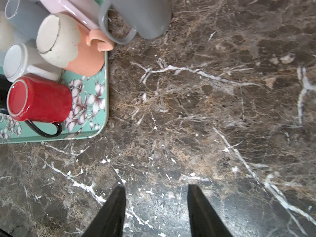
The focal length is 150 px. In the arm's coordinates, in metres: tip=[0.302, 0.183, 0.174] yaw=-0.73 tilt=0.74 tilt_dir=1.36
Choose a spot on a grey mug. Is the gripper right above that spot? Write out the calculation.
Grey mug: pixel (136, 2)
Spot straight below the gripper: (198, 155)
Error right in the image ~ -0.062 m
Error up in the image ~ 0.203 m
Image right, in the arm's axes = (cos(yaw), sin(yaw)) = (cos(-0.73), sin(-0.73)) = (0.745, -0.667)
Image up, in the arm's axes = (-sin(yaw), cos(yaw)) = (0.667, 0.745)
Move = error right * image right + error up * image up = -0.062 * (0.745, -0.667) + 0.203 * (0.667, 0.745) = (0.089, 0.193) m
Target = tip + move = (0.302, 0.183) + (0.089, 0.193) = (0.391, 0.376) m
Length of the move = sqrt(0.089**2 + 0.193**2) = 0.213 m
Lined up (within 0.02 m)? 0.213 >= 0.02, so no
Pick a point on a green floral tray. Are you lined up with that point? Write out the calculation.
Green floral tray: pixel (89, 133)
Spot straight below the gripper: (198, 155)
Error right in the image ~ -0.222 m
Error up in the image ~ 0.031 m
Image right, in the arm's axes = (cos(yaw), sin(yaw)) = (cos(-0.73), sin(-0.73)) = (0.745, -0.667)
Image up, in the arm's axes = (-sin(yaw), cos(yaw)) = (0.667, 0.745)
Move = error right * image right + error up * image up = -0.222 * (0.745, -0.667) + 0.031 * (0.667, 0.745) = (-0.145, 0.171) m
Target = tip + move = (0.302, 0.183) + (-0.145, 0.171) = (0.157, 0.354) m
Length of the move = sqrt((-0.145)**2 + 0.171**2) = 0.224 m
Lined up (within 0.02 m)? 0.224 >= 0.02, so no
